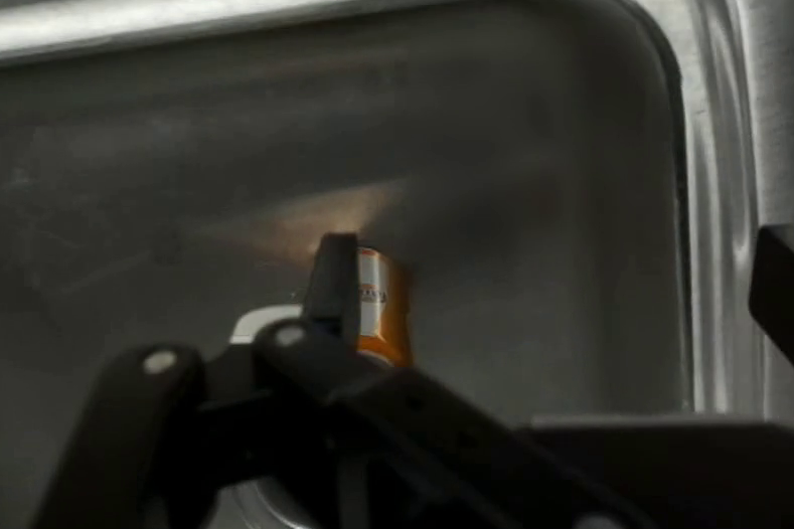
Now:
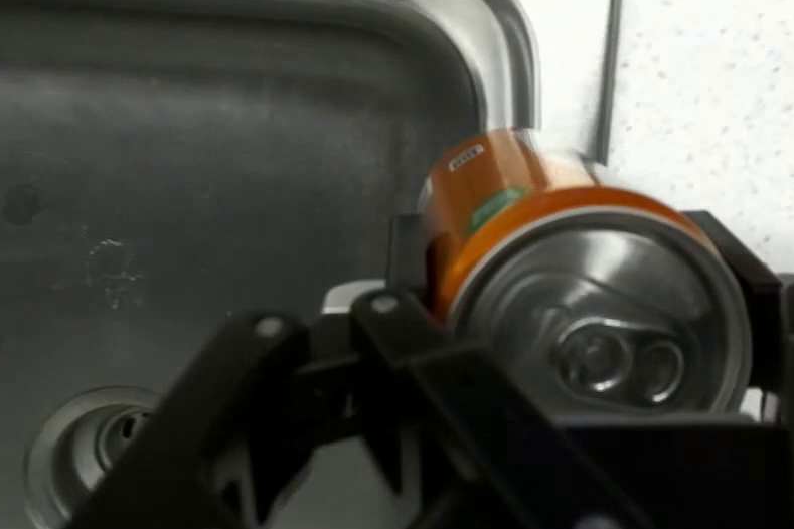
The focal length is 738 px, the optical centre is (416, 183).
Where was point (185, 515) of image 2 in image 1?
on the gripper
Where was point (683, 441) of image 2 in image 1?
on the gripper
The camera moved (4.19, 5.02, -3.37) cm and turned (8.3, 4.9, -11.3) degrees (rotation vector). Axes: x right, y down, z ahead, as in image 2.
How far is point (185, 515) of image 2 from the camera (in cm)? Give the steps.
In image 1: it moves with the camera, so can't triangulate
Depth by eye ≈ 8.2 cm
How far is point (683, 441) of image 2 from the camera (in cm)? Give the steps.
In image 1: it moves with the camera, so can't triangulate
Depth by eye ≈ 9.5 cm
